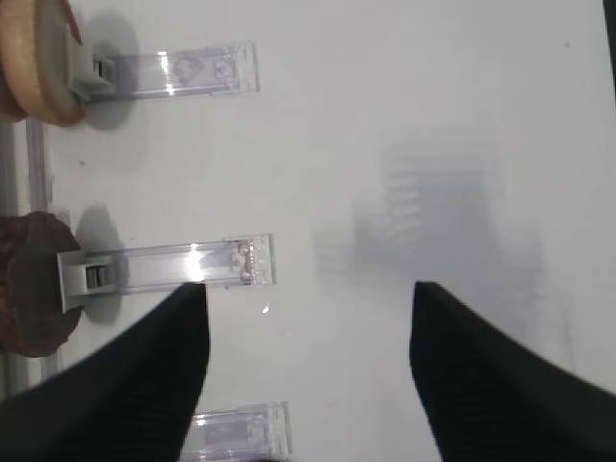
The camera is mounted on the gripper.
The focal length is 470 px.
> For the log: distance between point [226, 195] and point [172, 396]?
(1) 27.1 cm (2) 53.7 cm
1
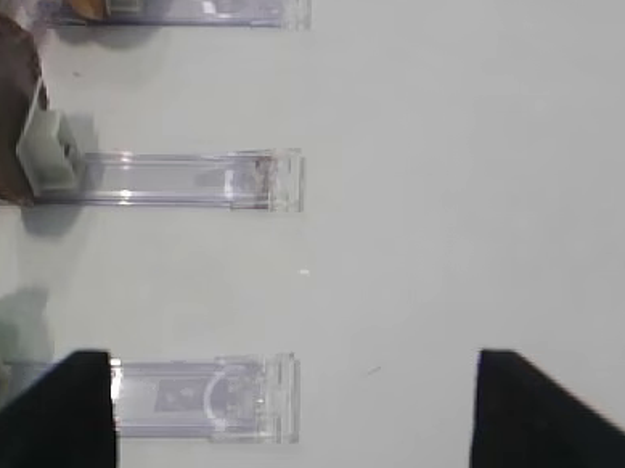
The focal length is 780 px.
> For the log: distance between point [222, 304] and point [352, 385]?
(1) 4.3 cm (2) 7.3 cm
2
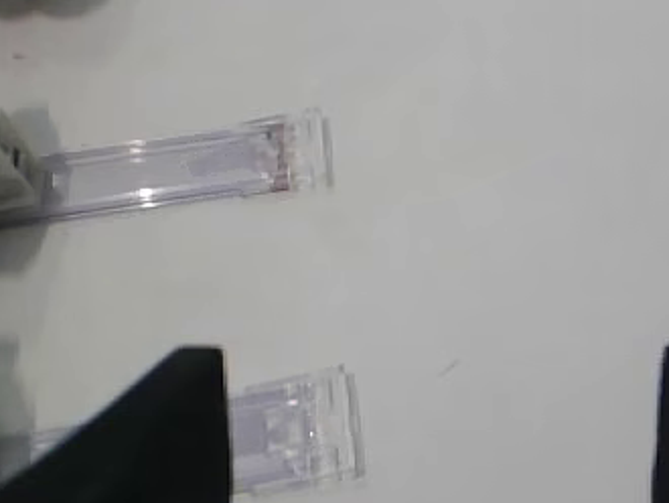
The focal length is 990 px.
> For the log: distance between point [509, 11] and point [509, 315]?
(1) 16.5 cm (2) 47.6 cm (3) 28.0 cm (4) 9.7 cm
1
